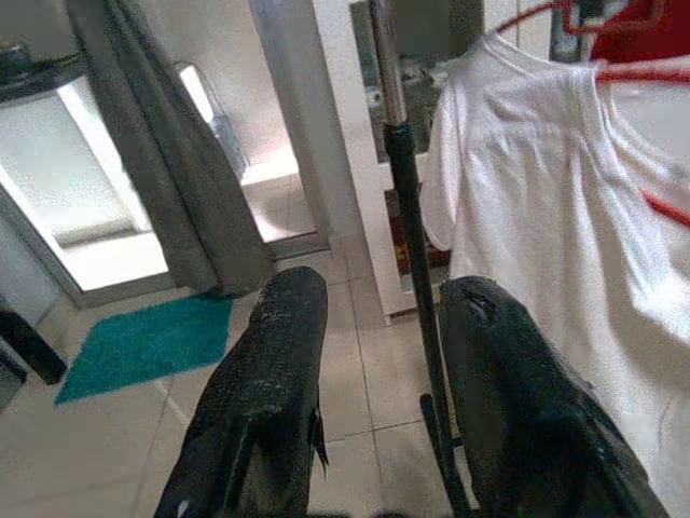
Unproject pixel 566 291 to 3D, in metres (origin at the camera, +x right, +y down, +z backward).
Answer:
(0.265, 0.041, -0.530)

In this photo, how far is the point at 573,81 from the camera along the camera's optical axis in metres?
0.413

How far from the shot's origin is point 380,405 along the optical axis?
1.007 metres

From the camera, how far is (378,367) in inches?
42.96

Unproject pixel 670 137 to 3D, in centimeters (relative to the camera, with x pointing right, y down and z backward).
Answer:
(28.8, -10.8, -38.9)

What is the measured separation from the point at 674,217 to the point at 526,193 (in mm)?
145

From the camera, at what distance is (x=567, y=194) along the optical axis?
1.569 ft

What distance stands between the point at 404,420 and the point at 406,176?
27.05 inches

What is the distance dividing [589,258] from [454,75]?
10.34 inches

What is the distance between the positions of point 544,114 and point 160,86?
2.963 feet

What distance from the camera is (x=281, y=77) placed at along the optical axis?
3.845ft

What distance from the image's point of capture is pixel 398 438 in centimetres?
93.9

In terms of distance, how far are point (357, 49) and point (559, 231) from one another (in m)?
0.528

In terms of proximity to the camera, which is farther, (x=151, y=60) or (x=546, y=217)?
(x=151, y=60)

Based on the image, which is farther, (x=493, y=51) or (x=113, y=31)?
(x=113, y=31)

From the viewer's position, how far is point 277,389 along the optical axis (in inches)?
2.39

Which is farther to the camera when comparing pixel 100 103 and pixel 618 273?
pixel 100 103

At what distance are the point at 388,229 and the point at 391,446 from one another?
0.474 metres

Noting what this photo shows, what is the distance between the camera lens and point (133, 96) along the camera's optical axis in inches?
40.62

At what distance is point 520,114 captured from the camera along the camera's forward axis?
467mm

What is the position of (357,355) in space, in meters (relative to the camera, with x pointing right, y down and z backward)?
(0.021, 0.254, -1.135)
